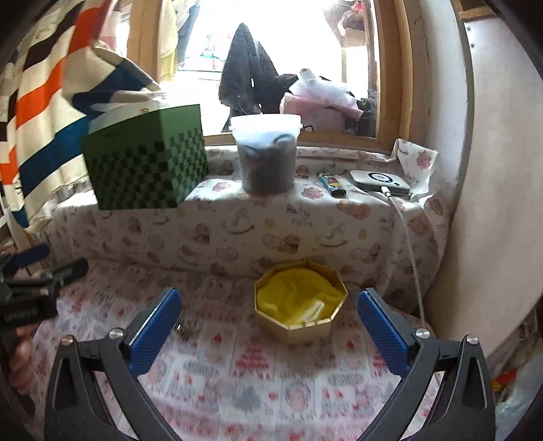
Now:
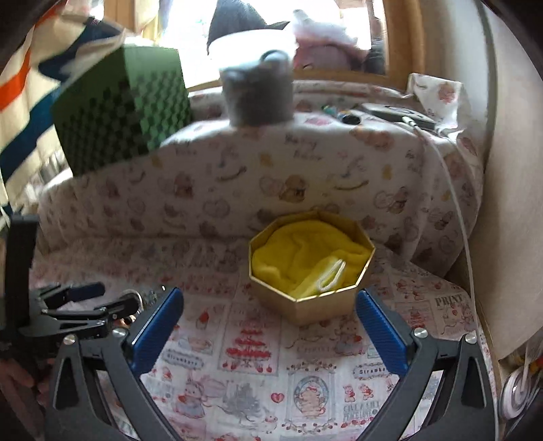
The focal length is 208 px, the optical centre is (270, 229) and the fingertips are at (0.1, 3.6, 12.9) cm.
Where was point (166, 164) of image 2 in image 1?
[188, 215]
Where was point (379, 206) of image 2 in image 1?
[356, 258]
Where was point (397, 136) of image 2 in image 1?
[373, 207]
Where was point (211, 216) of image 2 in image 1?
[222, 259]
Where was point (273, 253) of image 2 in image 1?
[272, 293]
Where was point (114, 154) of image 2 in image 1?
[145, 202]
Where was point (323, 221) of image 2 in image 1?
[310, 269]
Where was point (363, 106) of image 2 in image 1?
[351, 175]
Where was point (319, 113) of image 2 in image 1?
[314, 180]
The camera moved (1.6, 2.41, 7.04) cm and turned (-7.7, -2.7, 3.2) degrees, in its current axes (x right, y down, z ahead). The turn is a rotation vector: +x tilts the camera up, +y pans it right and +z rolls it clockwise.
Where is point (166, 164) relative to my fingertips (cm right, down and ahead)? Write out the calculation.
In image 1: (188, 215)
Lens distortion: too large to triangulate
Estimated depth ≈ 21.3 cm
Right of the camera ≈ -12.2 cm
Down from the camera ≈ -7.5 cm
Offset = (right, down, depth) - fingertips = (-12.2, -7.5, 21.3) - (0.1, 3.6, 12.9) = (-12.3, -11.1, 8.4) cm
Between the fingers? no
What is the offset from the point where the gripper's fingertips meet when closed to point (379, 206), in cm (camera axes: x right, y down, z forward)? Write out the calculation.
In image 1: (356, 258)
Lens distortion: too large to triangulate
Estimated depth ≈ 21.8 cm
Right of the camera ≈ 12.8 cm
Down from the camera ≈ -2.7 cm
Offset = (right, down, depth) - fingertips = (12.8, -2.7, 21.8) - (0.1, 3.6, 12.9) = (12.7, -6.3, 8.9) cm
Between the fingers? no
